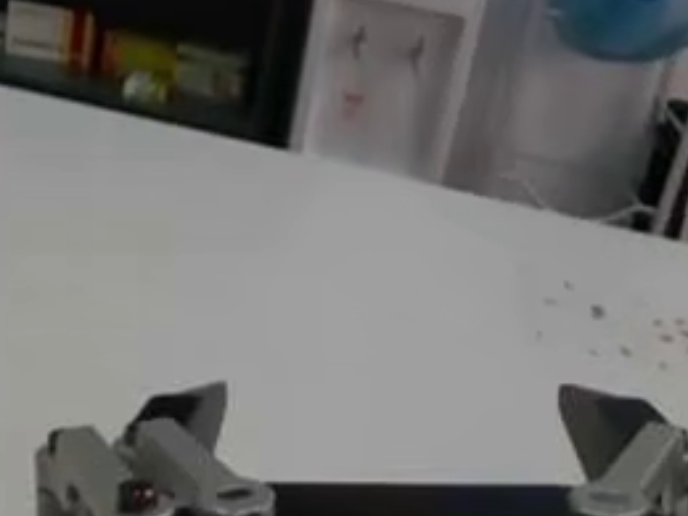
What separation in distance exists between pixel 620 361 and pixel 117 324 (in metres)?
0.265

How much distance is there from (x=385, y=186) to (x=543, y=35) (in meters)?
1.368

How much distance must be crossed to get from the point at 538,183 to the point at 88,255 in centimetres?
167.1

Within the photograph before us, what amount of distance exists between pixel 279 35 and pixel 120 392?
4.537ft

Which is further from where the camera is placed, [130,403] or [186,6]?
[186,6]

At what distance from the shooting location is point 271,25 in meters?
1.607

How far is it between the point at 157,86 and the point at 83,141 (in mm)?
1190

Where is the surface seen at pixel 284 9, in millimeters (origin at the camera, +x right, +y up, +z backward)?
(-120, 498, -1706)

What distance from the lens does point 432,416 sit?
1.298ft

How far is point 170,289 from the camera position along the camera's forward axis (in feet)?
1.471

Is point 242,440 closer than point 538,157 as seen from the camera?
Yes

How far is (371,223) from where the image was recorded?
1.881 feet

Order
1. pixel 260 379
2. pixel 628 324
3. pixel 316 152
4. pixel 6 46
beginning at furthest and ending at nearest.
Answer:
pixel 6 46, pixel 316 152, pixel 628 324, pixel 260 379

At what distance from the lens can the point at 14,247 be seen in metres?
0.456

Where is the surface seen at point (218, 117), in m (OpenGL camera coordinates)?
(-0.257, 0.288, -1.761)

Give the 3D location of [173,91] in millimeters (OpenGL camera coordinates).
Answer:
(-365, 358, -1836)

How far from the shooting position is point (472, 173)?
6.605 feet

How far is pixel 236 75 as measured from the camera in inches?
73.15

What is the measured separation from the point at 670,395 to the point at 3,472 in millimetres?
322

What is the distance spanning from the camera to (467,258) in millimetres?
556

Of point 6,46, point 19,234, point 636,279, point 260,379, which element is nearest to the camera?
point 260,379

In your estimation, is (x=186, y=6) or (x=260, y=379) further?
(x=186, y=6)

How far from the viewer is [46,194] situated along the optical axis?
1.695 feet
